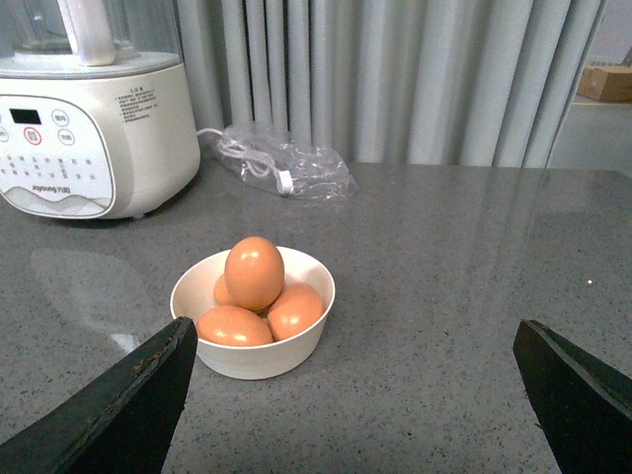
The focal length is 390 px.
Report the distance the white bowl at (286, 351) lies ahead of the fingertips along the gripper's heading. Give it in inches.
4.3 inches
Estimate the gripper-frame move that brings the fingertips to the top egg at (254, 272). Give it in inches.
2.0 inches left, 3.3 inches down, 5.8 inches forward
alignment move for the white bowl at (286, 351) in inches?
1.1 inches left, 4.6 inches down
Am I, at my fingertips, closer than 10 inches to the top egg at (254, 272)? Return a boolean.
true
